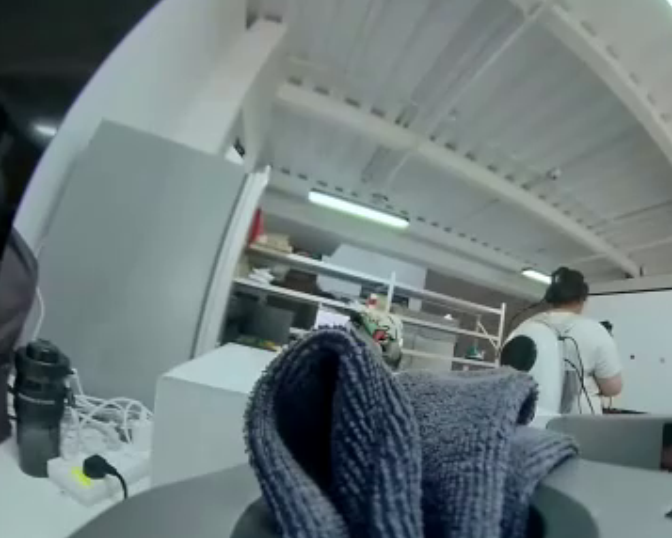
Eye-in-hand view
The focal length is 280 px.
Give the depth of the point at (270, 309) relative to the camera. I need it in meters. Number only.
3.18

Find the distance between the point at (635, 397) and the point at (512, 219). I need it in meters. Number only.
2.66

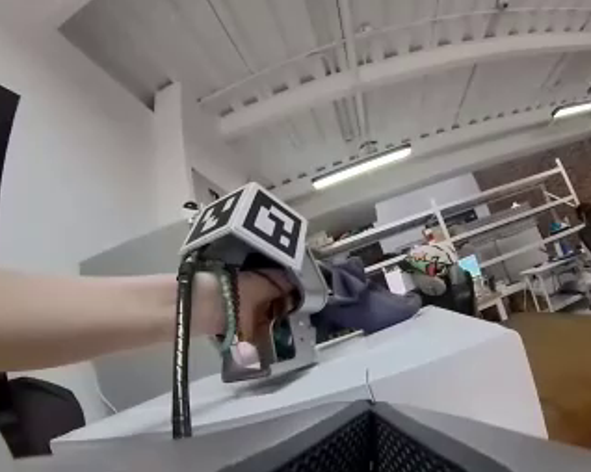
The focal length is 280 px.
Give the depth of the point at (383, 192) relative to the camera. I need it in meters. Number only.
3.87

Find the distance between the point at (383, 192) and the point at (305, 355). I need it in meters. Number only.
3.91

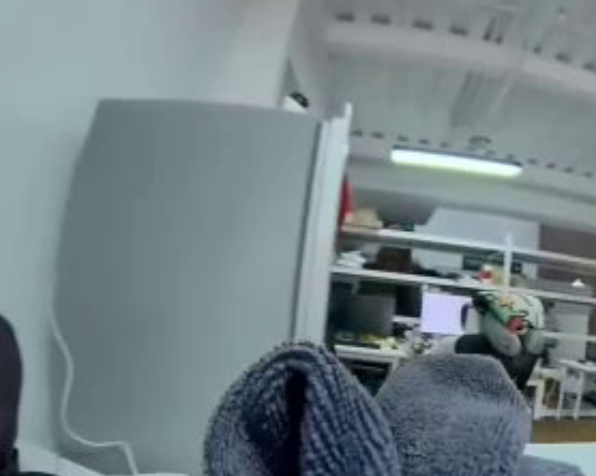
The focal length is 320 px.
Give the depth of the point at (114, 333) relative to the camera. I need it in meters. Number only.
0.61

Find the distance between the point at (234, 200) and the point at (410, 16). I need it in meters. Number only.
1.99

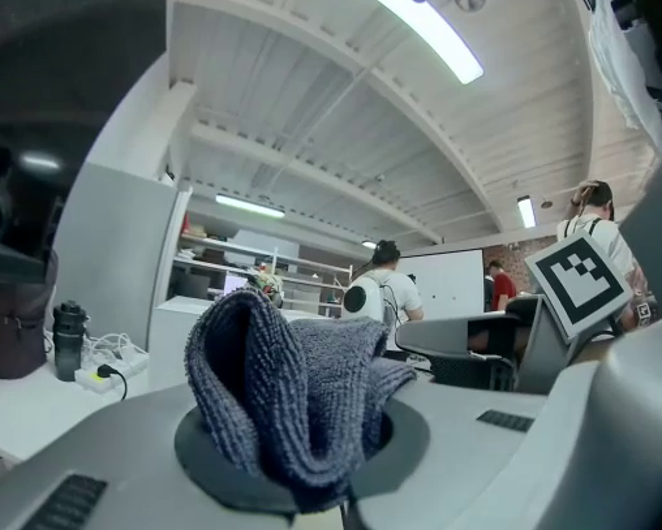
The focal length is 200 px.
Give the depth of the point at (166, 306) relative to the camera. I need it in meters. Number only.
0.26

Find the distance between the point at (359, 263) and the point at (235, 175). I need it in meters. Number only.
4.09

